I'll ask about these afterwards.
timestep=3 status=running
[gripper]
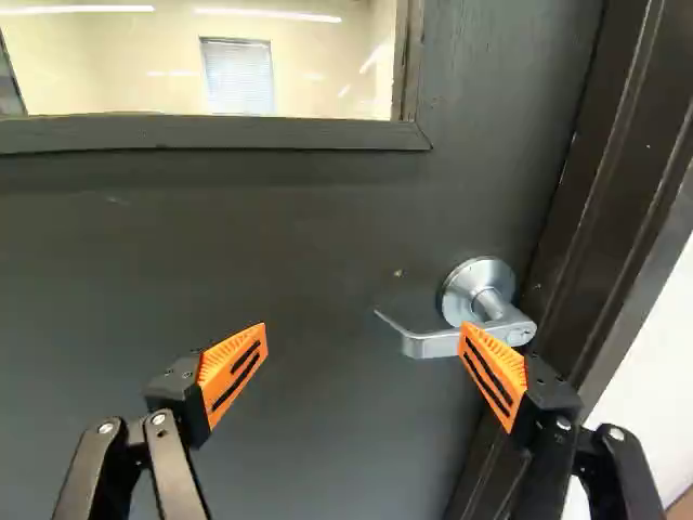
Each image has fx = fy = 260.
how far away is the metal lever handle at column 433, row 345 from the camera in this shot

21.4cm

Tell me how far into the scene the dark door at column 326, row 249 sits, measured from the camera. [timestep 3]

23.1cm

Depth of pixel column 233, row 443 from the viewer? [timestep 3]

30.9cm

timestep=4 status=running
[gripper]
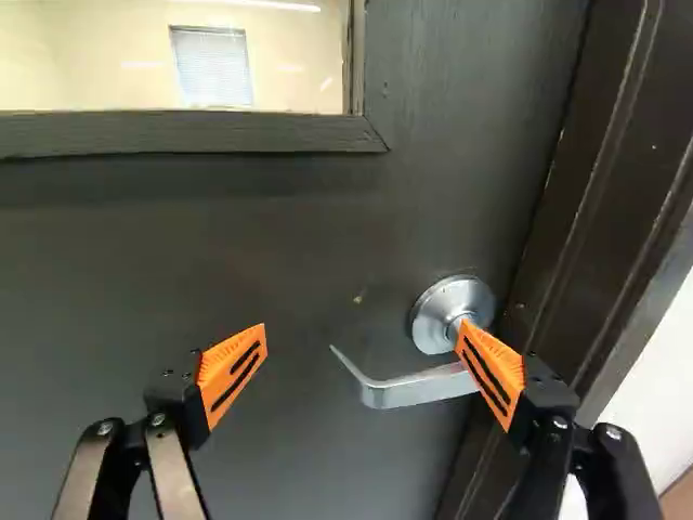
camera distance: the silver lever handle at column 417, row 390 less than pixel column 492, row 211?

Yes

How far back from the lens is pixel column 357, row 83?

15.0cm

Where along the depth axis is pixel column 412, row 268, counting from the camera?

21.3cm

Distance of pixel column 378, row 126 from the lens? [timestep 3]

19.0cm

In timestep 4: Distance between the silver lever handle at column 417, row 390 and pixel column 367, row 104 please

18.3cm

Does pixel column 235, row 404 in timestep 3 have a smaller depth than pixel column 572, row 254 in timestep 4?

No

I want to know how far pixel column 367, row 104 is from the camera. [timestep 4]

14.8cm

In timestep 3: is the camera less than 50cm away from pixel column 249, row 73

Yes

